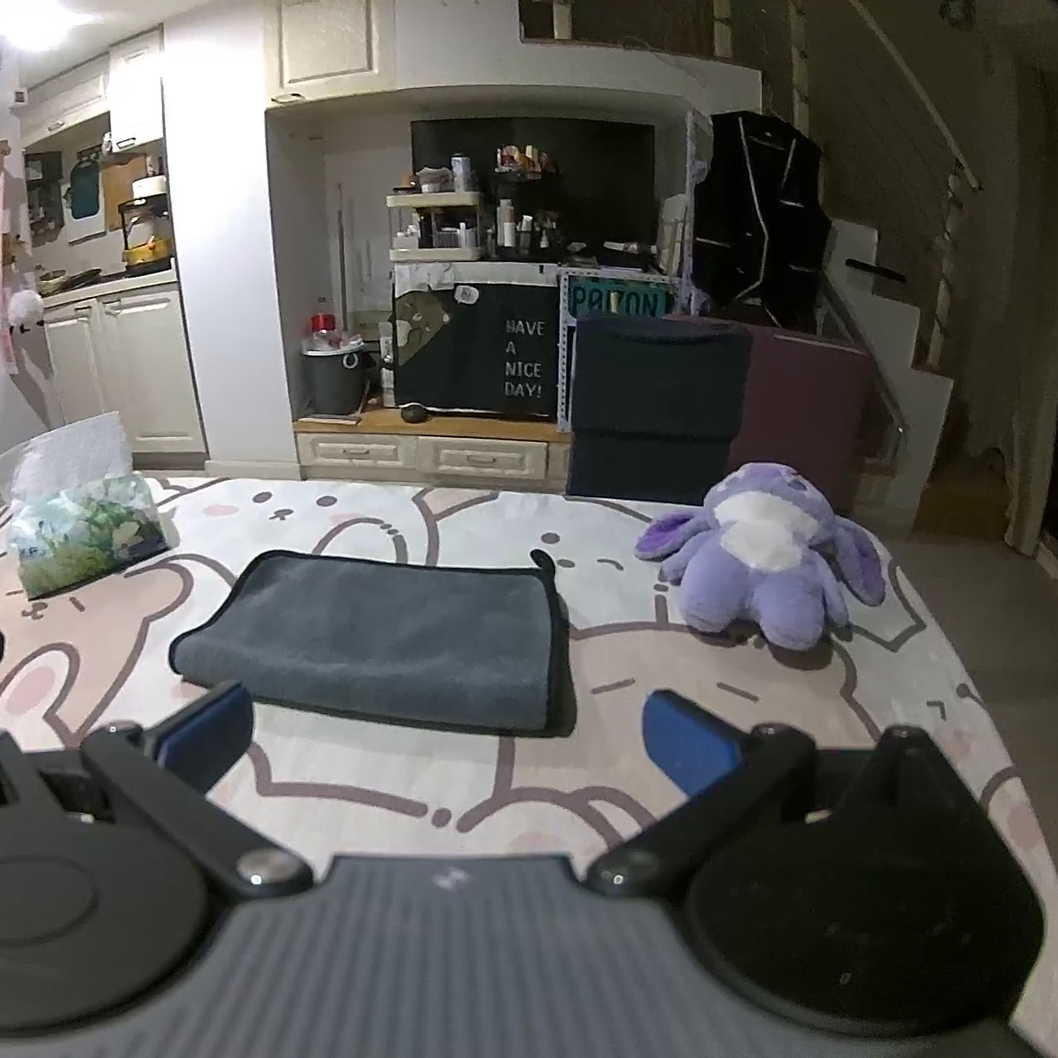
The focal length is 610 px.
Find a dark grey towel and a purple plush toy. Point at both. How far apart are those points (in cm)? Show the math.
Dark grey towel: pixel (352, 637), depth: about 48.6 cm
Purple plush toy: pixel (745, 556), depth: about 47.2 cm
Offset across the image: about 33.7 cm
Depth offset = 48.6 - 47.2 = 1.4 cm
Total distance = sqrt(offset across the image^2 + depth offset^2) = sqrt(33.7^2 + 1.4^2) = 33.7 cm
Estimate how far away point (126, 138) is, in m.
1.749
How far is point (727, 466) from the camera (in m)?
1.269
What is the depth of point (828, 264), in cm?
159.7
